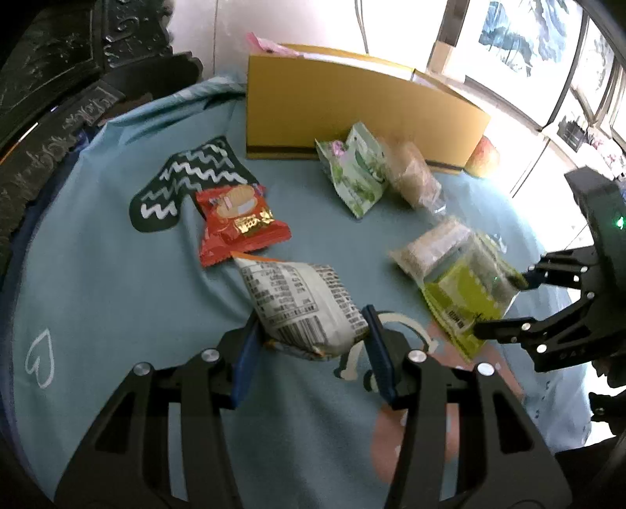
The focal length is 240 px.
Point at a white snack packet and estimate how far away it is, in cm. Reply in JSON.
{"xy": [301, 303], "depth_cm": 9.7}
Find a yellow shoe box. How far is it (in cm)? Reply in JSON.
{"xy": [351, 114], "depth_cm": 22.5}
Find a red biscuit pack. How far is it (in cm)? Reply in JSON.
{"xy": [238, 222], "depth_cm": 16.4}
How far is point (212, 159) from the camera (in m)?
0.235
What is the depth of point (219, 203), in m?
0.174
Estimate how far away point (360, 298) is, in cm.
17.0
